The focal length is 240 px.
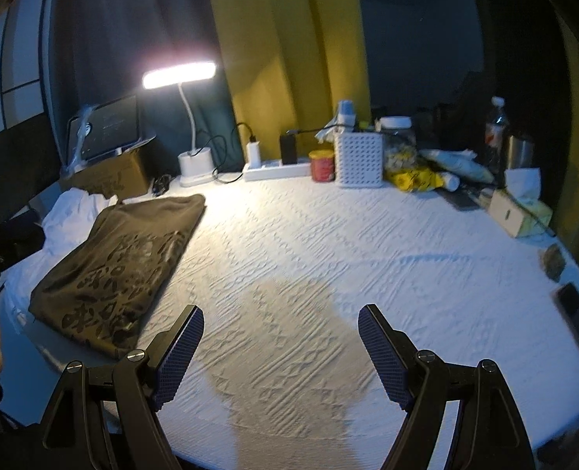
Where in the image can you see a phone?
(573, 303)

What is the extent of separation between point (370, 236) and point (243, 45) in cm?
47.9

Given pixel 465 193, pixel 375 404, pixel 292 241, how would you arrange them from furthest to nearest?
1. pixel 465 193
2. pixel 292 241
3. pixel 375 404

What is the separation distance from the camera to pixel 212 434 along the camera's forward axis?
13.7 cm

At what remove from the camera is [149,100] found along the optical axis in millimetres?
497

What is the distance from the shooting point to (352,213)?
39.3cm

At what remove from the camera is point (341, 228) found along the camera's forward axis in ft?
1.18

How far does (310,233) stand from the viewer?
0.36 metres

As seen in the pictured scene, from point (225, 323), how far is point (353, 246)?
0.631 ft

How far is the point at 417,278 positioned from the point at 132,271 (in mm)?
371

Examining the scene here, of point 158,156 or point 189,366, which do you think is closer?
point 189,366

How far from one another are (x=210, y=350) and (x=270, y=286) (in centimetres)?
10.1

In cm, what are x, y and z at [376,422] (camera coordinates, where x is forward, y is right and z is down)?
(13.7, 7.0, 14.6)

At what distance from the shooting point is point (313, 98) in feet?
1.64

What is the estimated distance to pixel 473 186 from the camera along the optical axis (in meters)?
0.40

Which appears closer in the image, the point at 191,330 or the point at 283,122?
the point at 191,330

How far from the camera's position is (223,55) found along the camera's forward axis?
1.409ft

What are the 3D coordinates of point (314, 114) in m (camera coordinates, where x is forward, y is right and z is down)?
(0.526, 0.062, -0.290)
